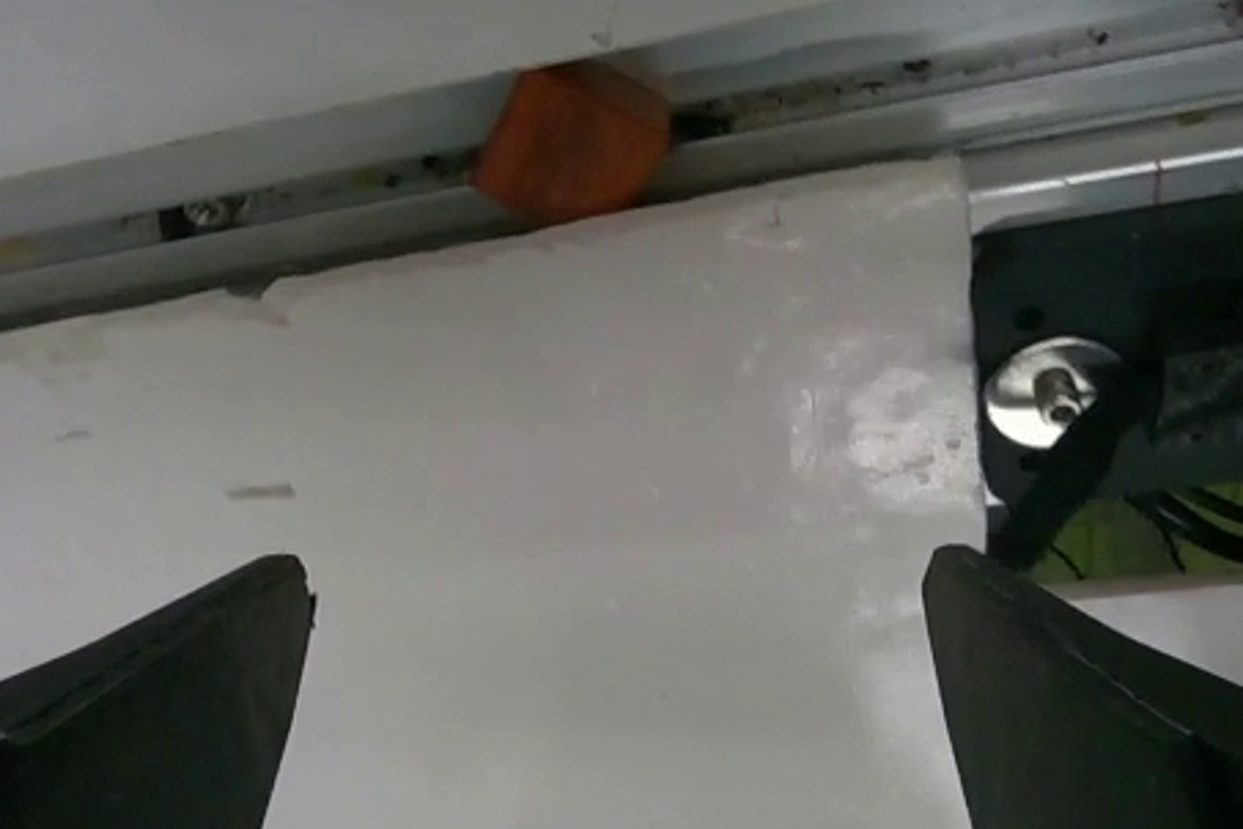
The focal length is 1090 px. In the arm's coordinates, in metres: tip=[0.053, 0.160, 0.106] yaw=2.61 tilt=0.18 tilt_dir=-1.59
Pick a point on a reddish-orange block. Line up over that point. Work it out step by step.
Reddish-orange block: pixel (577, 146)
Spot straight below the gripper: (664, 238)
Offset right in the image ≈ -0.017 m
Offset up in the image ≈ 0.017 m
Image right, in the arm's axes = (cos(yaw), sin(yaw)) = (cos(2.61), sin(2.61)) = (-0.862, 0.507)
Image up, in the arm's axes = (-sin(yaw), cos(yaw)) = (-0.507, -0.862)
Move = offset right · image right + offset up · image up = -0.017 · (-0.862, 0.507) + 0.017 · (-0.507, -0.862) = (0.006, -0.023) m
New position = tip + move = (0.053, 0.160) + (0.006, -0.023) = (0.059, 0.137) m
Distance to move = √(0.006² + (-0.023)²) = 0.024 m
Lined up already (within 0.02 m)? 0.024 ≥ 0.02, so no
